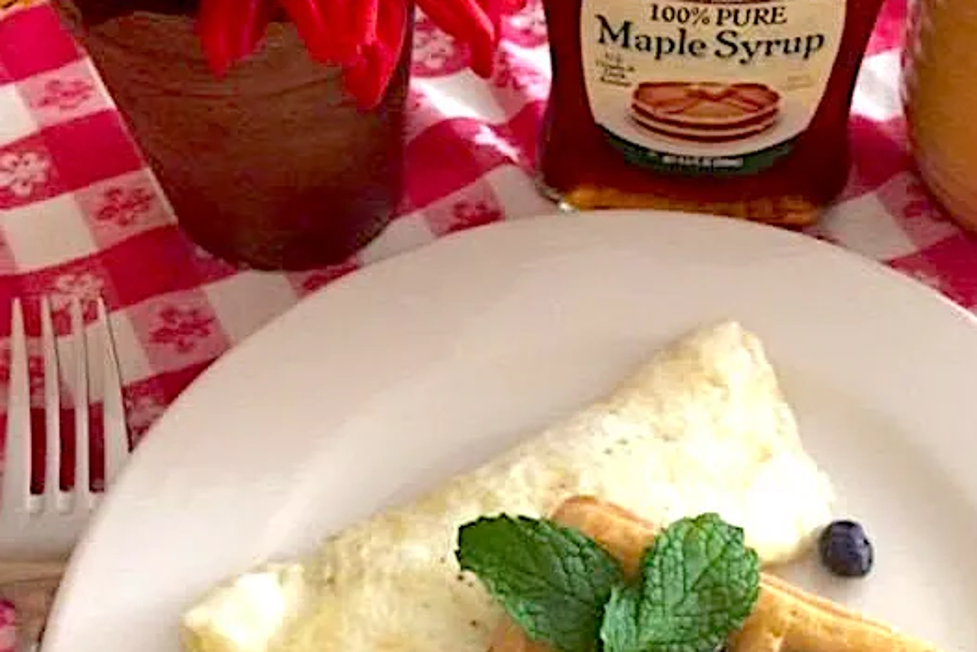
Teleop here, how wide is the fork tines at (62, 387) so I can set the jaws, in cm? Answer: 3 cm
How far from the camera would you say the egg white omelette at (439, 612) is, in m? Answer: 0.60 m
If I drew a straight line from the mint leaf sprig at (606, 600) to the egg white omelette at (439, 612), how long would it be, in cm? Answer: 4 cm
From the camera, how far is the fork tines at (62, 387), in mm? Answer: 654 mm
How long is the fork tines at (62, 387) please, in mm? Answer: 49 mm
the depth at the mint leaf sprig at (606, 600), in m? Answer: 0.58 m
